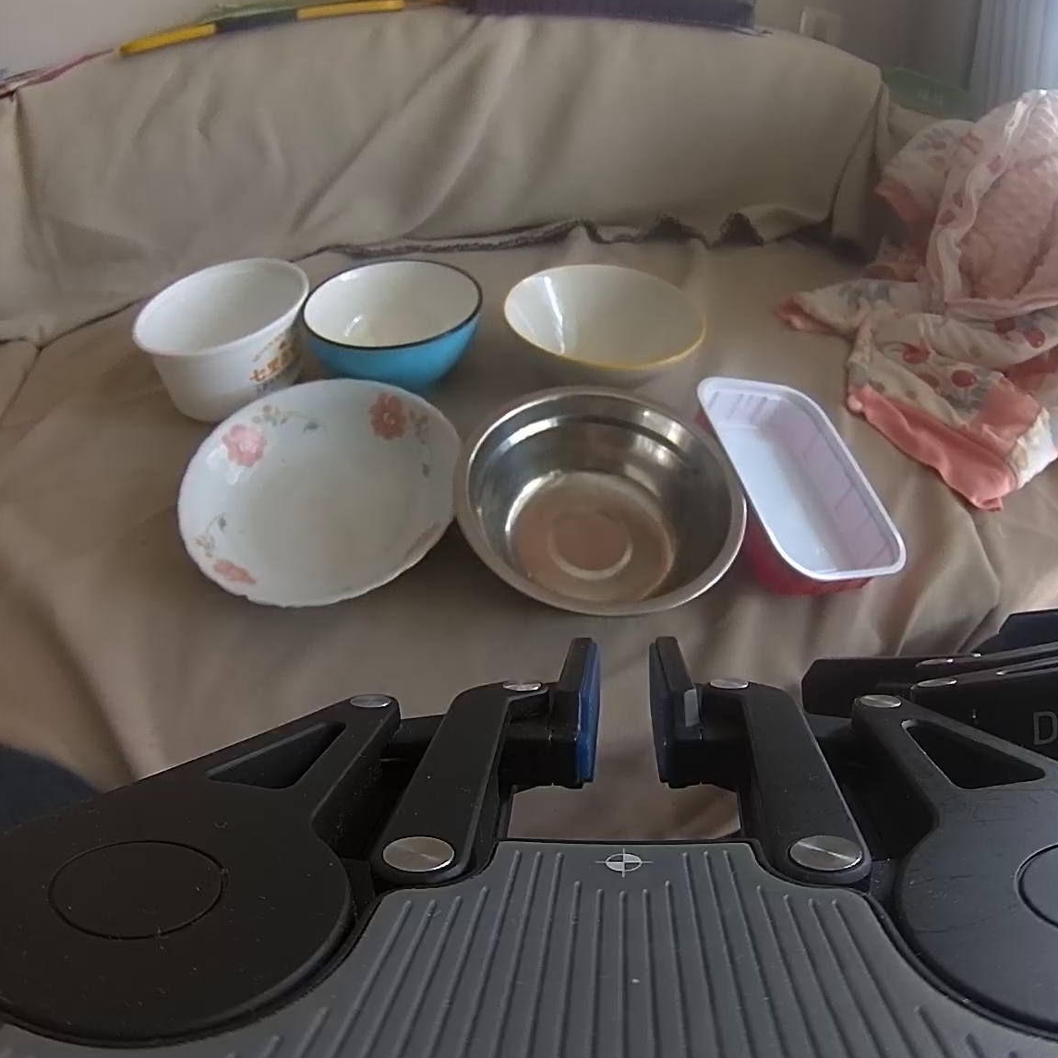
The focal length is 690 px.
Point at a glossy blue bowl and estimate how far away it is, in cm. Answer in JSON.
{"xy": [395, 320], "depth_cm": 53.3}
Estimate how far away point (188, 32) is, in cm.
49.3
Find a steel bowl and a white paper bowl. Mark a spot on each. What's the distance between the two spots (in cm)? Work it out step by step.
Steel bowl: pixel (595, 504), depth ~ 46.2 cm
White paper bowl: pixel (610, 325), depth ~ 56.5 cm
Difference in the image plane ~ 14.6 cm
Depth difference = 56.5 - 46.2 = 10.3 cm
Distance = sqrt(difference in the image plane**2 + depth difference**2) = sqrt(14.6**2 + 10.3**2) = 17.9 cm
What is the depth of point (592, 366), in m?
0.466
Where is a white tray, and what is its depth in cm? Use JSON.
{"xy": [821, 512], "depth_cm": 48.9}
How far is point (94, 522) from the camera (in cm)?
38.8
